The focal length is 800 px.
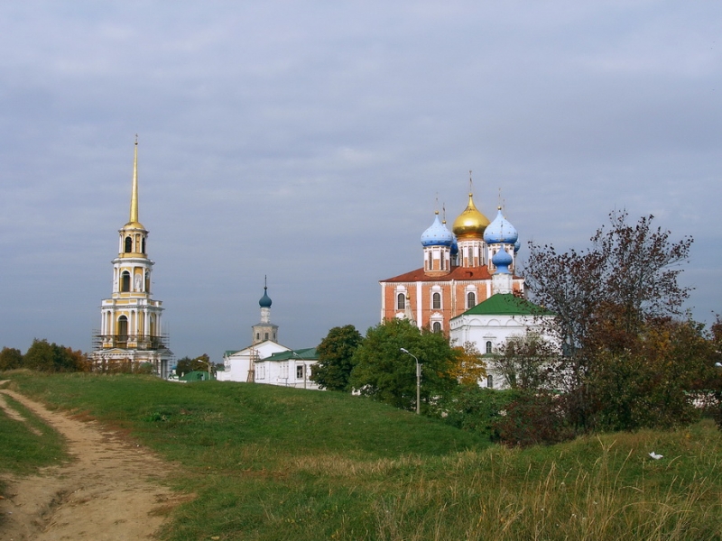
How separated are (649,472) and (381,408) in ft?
67.0

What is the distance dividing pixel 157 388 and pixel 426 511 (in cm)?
2439

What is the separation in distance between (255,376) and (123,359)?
1421cm

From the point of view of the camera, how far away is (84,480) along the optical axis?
12.7m

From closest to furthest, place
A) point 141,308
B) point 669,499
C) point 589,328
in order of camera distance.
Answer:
point 669,499
point 589,328
point 141,308

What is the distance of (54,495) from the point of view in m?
11.5

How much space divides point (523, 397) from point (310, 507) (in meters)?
10.6

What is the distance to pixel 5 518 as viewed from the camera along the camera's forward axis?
32.8ft

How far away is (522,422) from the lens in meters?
19.9

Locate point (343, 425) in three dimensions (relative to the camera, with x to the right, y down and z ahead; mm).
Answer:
(-540, 4749, 24641)

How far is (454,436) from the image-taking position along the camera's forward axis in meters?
25.9

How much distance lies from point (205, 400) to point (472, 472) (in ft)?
60.4

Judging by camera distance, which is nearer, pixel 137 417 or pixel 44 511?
pixel 44 511

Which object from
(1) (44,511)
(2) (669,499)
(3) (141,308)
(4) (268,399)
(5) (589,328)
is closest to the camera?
(2) (669,499)

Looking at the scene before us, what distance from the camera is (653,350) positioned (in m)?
16.7

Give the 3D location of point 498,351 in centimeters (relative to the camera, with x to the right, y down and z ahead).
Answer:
(952, 559, 5553)

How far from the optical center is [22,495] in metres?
11.0

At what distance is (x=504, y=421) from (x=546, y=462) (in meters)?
9.61

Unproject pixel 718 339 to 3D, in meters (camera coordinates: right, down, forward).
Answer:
(8.29, 1.60, 18.61)

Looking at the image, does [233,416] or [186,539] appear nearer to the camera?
[186,539]

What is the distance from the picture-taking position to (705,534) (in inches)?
293

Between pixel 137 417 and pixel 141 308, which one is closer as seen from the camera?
pixel 137 417

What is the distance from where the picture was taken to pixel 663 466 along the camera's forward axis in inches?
419
